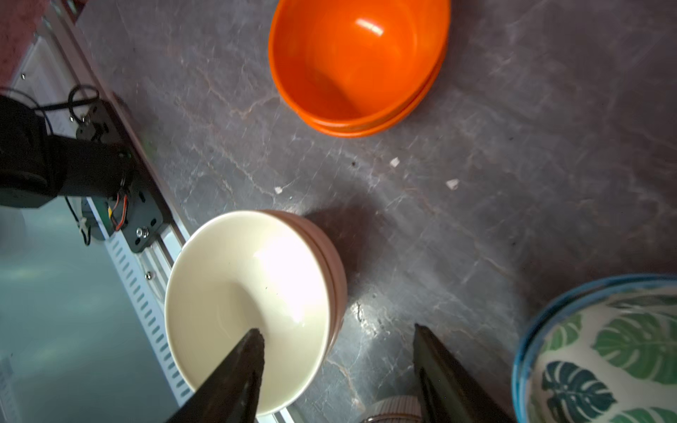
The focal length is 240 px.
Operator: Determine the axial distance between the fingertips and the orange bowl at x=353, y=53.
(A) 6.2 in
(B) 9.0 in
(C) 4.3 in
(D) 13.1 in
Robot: A
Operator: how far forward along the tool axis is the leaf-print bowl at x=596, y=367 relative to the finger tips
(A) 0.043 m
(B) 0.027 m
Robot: B
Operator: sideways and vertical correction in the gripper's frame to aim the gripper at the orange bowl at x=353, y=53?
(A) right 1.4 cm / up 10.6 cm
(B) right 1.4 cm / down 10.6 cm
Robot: A
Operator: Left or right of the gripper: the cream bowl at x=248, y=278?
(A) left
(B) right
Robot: A
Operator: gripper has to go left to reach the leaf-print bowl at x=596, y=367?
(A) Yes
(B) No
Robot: B
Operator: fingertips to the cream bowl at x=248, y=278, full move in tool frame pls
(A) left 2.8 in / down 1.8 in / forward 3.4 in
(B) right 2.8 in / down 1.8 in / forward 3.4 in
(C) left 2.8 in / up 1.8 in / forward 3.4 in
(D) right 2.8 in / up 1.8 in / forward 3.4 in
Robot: A
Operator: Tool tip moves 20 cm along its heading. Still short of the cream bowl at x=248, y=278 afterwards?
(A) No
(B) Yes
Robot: A
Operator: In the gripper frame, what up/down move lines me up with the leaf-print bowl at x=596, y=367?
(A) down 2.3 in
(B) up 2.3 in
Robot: A
